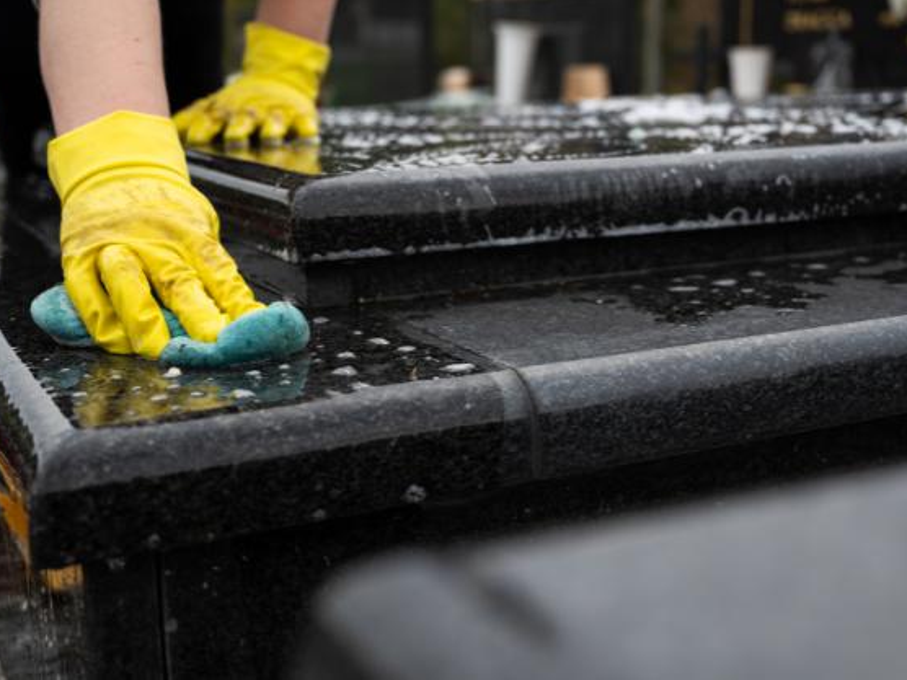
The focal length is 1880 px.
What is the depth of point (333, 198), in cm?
145.8
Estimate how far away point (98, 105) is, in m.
1.392
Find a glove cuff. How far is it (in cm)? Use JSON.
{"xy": [115, 150], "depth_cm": 136.2}
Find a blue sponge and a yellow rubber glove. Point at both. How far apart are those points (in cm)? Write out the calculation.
Blue sponge: at (181, 348), depth ≈ 125.5 cm
Yellow rubber glove: at (139, 235), depth ≈ 131.7 cm
Gap in the image plane ≈ 8.8 cm
Depth gap = 131.7 - 125.5 = 6.2 cm
Straight-line distance = sqrt(gap in the image plane^2 + depth gap^2) = sqrt(8.8^2 + 6.2^2) = 10.8 cm
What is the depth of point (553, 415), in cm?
121.1
